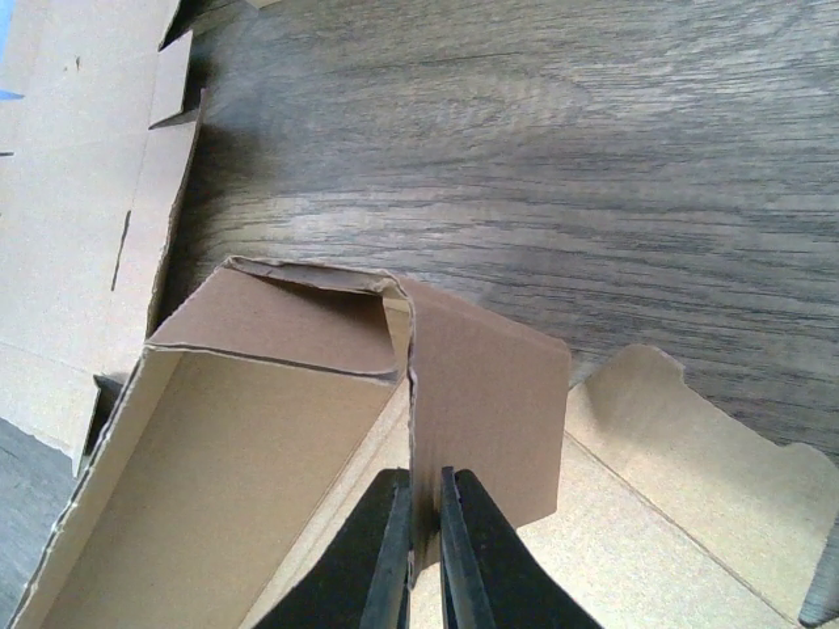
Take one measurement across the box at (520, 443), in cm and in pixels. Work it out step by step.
Real size ~ 17.8 cm
Opposite edges: (101, 443), (771, 443)
Apparent size = 771 - 101 = 670 px
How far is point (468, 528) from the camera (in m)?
0.070
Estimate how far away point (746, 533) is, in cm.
14.6
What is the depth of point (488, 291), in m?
0.203
